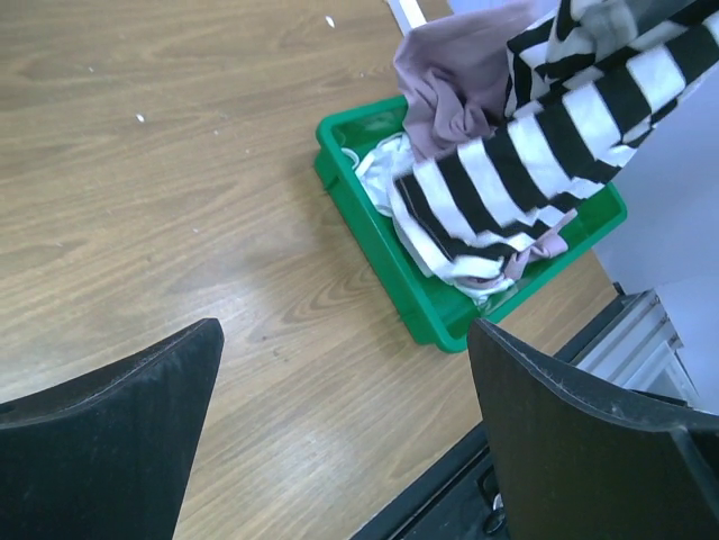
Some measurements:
Measured left/right from the fingertips, the tray @ (372,226) sits 1.5 centimetres to the right.
The approach depth from the fingertips to the tray @ (372,226) is about 20.6 centimetres.
